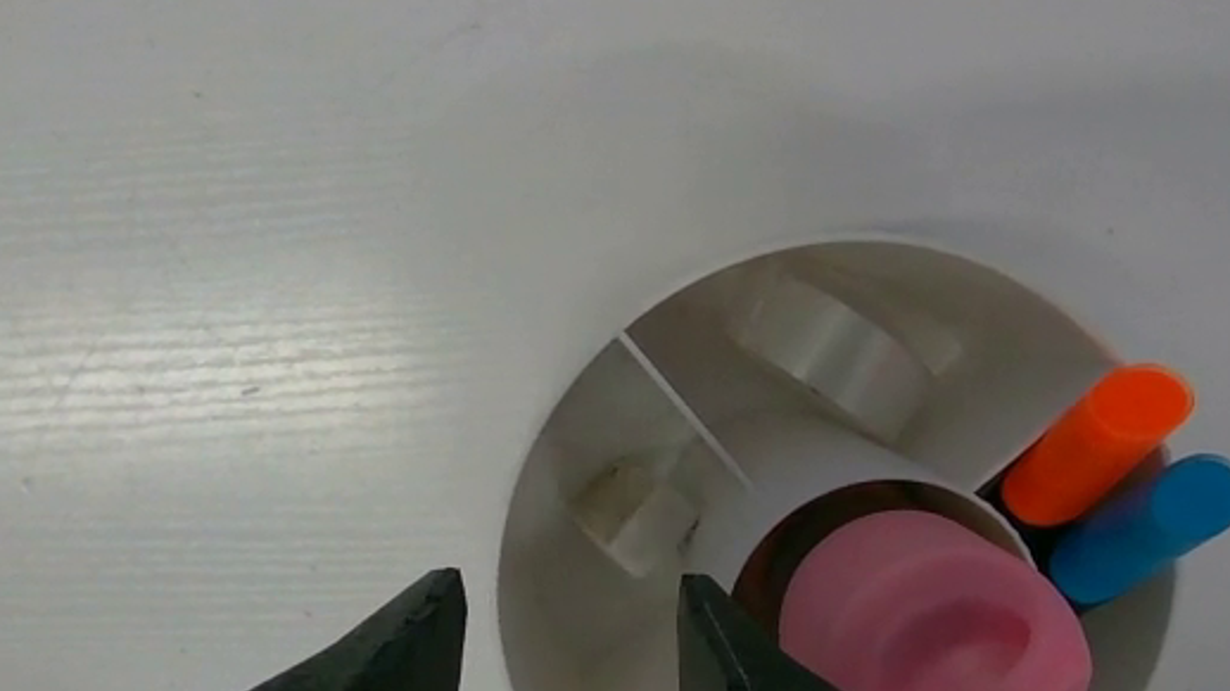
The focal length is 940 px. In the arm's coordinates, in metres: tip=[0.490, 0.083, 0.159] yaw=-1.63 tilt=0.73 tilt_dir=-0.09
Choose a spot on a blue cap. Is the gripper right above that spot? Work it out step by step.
Blue cap: at (1190, 504)
Spot straight below the gripper: (571, 523)
Error right in the image ≈ 0.119 m
Error up in the image ≈ 0.010 m
Image right, in the arm's axes = (cos(yaw), sin(yaw)) = (cos(-1.63), sin(-1.63)) = (-0.059, -0.998)
Image up, in the arm's axes = (-sin(yaw), cos(yaw)) = (0.998, -0.059)
Move = error right · image right + error up · image up = 0.119 · (-0.059, -0.998) + 0.010 · (0.998, -0.059) = (0.003, -0.119) m
New position = tip + move = (0.490, 0.083) + (0.003, -0.119) = (0.493, -0.036) m
Length of the move = √(0.003² + (-0.119)²) = 0.119 m
Lined up (within 0.02 m)? 0.119 ≥ 0.02, so no
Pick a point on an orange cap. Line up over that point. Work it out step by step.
Orange cap: at (1138, 404)
Spot straight below the gripper: (571, 523)
Error right in the image ≈ 0.111 m
Error up in the image ≈ 0.029 m
Image right, in the arm's axes = (cos(yaw), sin(yaw)) = (cos(-1.63), sin(-1.63)) = (-0.059, -0.998)
Image up, in the arm's axes = (-sin(yaw), cos(yaw)) = (0.998, -0.059)
Move = error right · image right + error up · image up = 0.111 · (-0.059, -0.998) + 0.029 · (0.998, -0.059) = (0.022, -0.112) m
New position = tip + move = (0.490, 0.083) + (0.022, -0.112) = (0.512, -0.029) m
Length of the move = √(0.022² + (-0.112)²) = 0.114 m
Already lined up (within 0.02 m)? 0.114 ≥ 0.02, so no
